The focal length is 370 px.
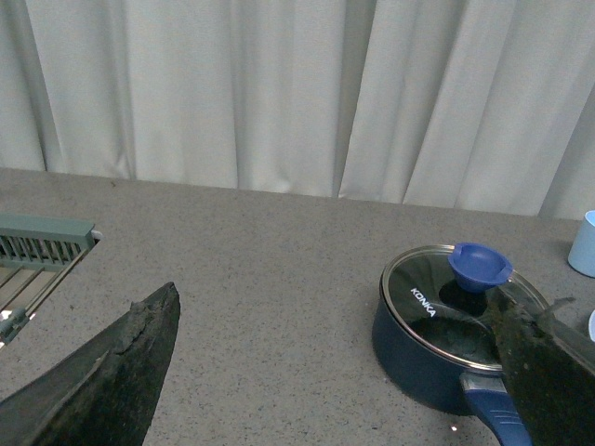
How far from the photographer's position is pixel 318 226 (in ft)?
2.091

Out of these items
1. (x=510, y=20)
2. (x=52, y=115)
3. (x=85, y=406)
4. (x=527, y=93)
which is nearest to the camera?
(x=85, y=406)

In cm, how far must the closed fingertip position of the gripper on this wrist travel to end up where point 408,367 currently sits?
30.2

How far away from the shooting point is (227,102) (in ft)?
2.082

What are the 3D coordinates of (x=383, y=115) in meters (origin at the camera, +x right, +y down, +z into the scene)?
(0.145, -0.189, 0.619)

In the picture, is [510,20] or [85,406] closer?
[85,406]

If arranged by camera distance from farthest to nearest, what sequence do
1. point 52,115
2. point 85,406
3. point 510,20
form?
1. point 52,115
2. point 510,20
3. point 85,406

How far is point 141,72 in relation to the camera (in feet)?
2.033

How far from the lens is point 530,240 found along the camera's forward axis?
65.1 cm

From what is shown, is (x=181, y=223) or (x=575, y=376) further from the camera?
(x=181, y=223)

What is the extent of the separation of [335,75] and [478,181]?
0.334 metres

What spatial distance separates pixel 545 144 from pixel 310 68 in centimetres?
43.0

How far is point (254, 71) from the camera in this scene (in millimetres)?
612

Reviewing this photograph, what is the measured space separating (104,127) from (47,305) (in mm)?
366

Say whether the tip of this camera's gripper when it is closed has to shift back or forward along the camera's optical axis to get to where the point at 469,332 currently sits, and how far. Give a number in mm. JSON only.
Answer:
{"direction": "forward", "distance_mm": 236}

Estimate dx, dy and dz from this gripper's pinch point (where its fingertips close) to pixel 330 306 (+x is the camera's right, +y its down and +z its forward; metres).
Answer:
(0.033, 0.081, 0.376)

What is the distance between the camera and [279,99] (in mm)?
630

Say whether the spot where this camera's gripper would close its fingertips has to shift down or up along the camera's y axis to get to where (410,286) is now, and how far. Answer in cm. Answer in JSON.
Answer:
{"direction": "down", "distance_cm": 4.3}

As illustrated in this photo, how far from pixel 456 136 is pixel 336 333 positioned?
16.00 inches

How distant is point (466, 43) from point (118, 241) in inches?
23.73

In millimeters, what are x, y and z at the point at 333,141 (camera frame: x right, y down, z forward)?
(64, -153, 655)

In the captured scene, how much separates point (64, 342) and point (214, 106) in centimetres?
42.5

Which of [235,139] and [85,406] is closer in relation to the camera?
[85,406]

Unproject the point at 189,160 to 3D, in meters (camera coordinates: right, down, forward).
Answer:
(-0.204, -0.130, 0.703)

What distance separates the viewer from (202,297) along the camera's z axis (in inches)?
18.78

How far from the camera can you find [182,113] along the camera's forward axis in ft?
2.141

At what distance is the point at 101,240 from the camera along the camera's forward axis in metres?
0.567
